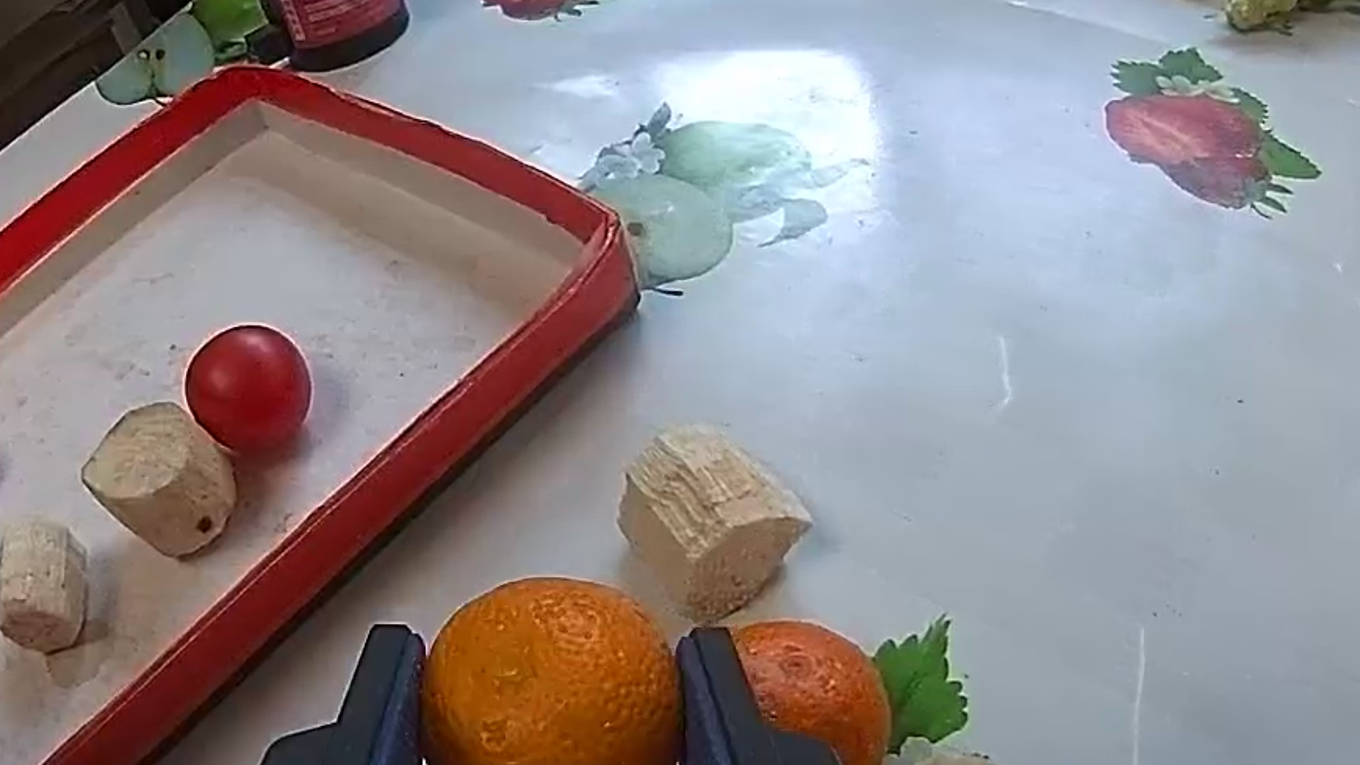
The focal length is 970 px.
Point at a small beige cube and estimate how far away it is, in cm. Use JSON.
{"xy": [705, 518], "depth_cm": 17.7}
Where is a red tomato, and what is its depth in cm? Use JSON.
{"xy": [244, 377], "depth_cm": 22.9}
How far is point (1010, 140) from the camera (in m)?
0.26
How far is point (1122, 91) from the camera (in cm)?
26.8
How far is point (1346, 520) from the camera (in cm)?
16.1
